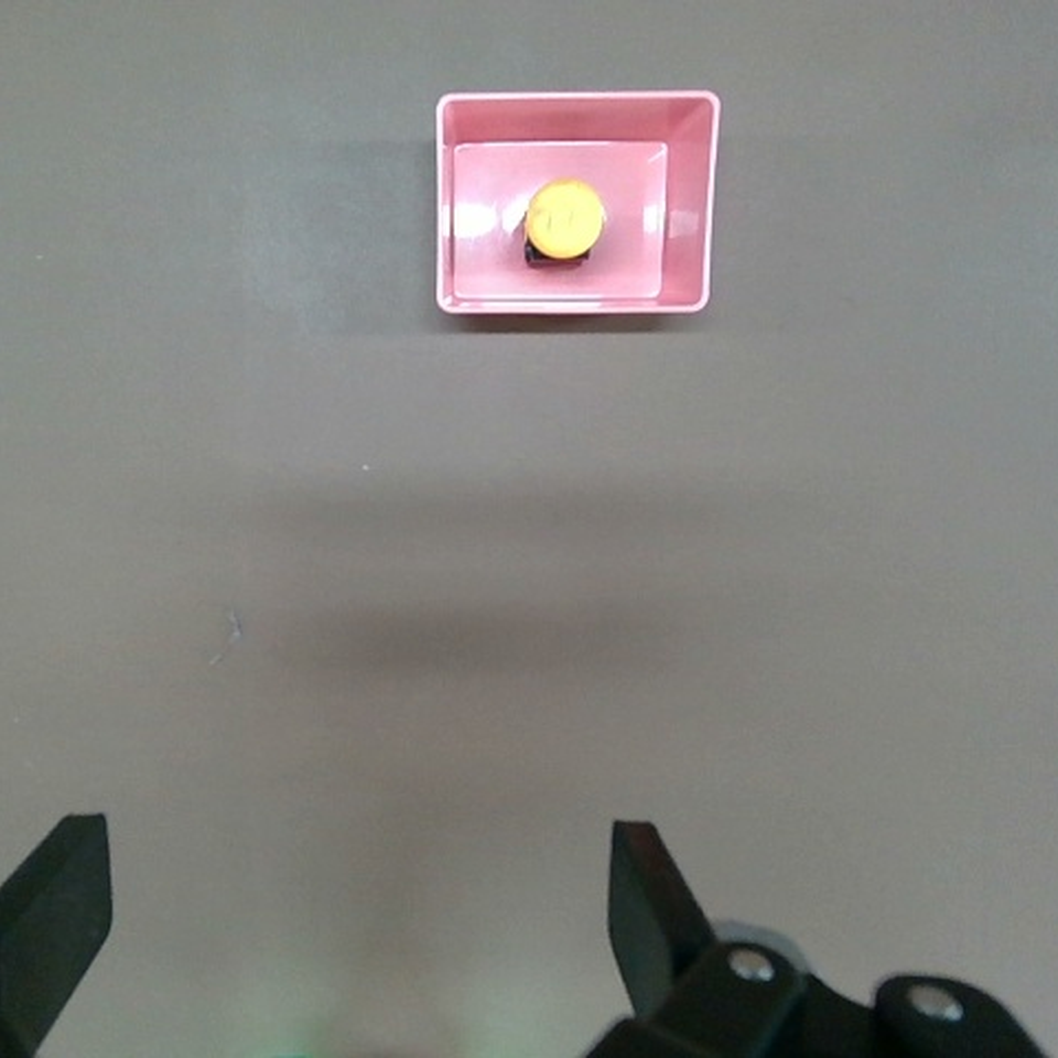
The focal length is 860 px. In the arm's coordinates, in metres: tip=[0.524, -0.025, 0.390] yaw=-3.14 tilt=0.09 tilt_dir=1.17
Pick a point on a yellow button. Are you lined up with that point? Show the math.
Yellow button: at (563, 214)
Spot straight below the gripper: (422, 505)
Error right in the image ≈ 0.075 m
Error up in the image ≈ 0.163 m
Image right, in the arm's axes = (cos(yaw), sin(yaw)) = (cos(-3.14), sin(-3.14)) = (-1.000, -0.002)
Image up, in the arm's axes = (-sin(yaw), cos(yaw)) = (0.002, -1.000)
Move = error right × image right + error up × image up = 0.075 × (-1.000, -0.002) + 0.163 × (0.002, -1.000) = (-0.075, -0.163) m
Goal = tip + move = (0.524, -0.025) + (-0.075, -0.163) = (0.449, -0.188) m
Length of the move = √((-0.075)² + (-0.163)²) = 0.179 m
Lined up (within 0.02 m)? 0.179 ≥ 0.02, so no
